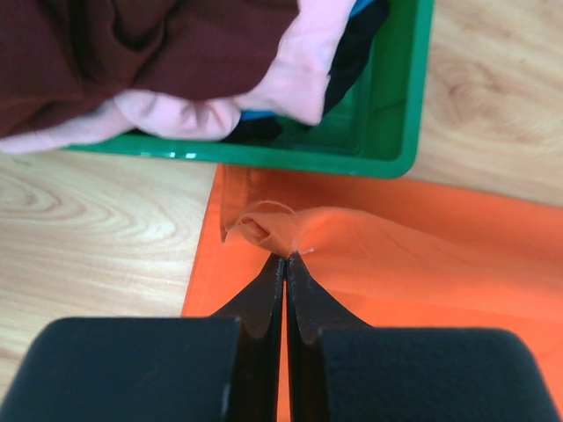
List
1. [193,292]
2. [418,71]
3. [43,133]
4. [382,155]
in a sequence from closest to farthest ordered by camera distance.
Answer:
1. [43,133]
2. [418,71]
3. [382,155]
4. [193,292]

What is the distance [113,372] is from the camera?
3.0 cm

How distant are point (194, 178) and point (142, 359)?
239 mm

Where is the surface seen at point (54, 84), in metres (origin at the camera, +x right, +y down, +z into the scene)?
(-0.089, -0.049, 0.129)

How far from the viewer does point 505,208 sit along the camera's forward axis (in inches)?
11.60

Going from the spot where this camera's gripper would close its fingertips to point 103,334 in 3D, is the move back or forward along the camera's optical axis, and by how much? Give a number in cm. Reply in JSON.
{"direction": "back", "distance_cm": 11.6}

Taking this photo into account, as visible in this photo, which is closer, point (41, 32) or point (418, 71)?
point (41, 32)

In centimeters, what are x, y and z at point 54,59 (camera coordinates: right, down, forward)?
(-8.7, -5.7, 12.6)

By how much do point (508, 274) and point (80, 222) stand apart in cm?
34.5

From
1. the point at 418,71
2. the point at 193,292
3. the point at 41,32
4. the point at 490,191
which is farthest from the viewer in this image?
the point at 490,191

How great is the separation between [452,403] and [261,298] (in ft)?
0.22

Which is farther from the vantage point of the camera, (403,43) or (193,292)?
(193,292)

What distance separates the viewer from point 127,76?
153mm

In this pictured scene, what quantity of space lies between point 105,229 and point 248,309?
0.21 meters

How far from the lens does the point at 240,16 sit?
6.25 inches

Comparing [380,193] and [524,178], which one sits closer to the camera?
[380,193]

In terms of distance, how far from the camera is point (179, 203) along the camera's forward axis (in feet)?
0.85

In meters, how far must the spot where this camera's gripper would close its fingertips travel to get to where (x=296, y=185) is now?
0.12

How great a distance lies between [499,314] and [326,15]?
11.06 inches

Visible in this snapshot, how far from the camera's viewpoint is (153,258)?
26.2cm

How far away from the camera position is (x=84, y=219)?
0.25 metres

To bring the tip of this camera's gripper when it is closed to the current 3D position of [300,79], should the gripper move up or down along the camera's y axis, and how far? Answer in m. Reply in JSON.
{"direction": "up", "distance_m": 0.095}

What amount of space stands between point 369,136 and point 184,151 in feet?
0.45

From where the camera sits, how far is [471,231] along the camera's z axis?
29.1 cm

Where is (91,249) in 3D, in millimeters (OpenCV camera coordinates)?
(-147, 27, 255)

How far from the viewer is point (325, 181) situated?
26.7cm

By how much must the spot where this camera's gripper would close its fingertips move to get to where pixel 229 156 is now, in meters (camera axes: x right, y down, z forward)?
(-0.033, -0.054, 0.052)
